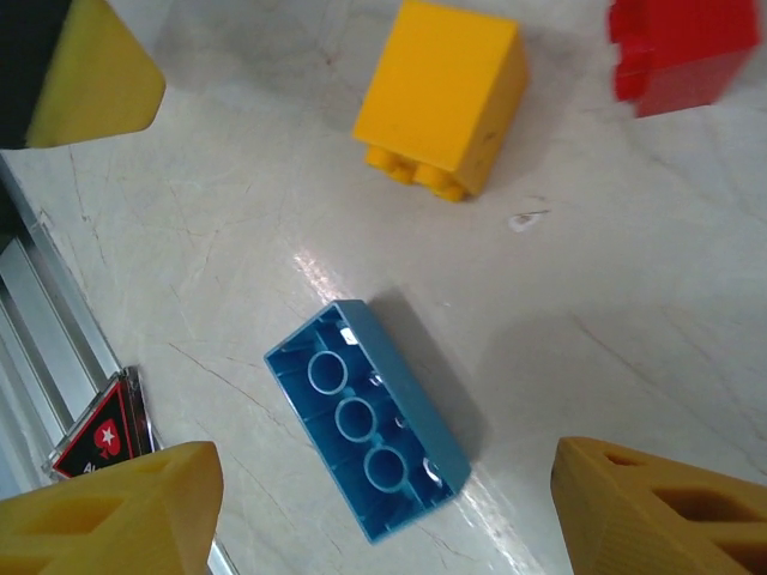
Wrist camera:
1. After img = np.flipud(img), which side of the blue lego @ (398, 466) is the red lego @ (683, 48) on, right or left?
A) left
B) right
B)
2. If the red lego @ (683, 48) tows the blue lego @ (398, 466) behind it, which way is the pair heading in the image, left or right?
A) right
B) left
A)
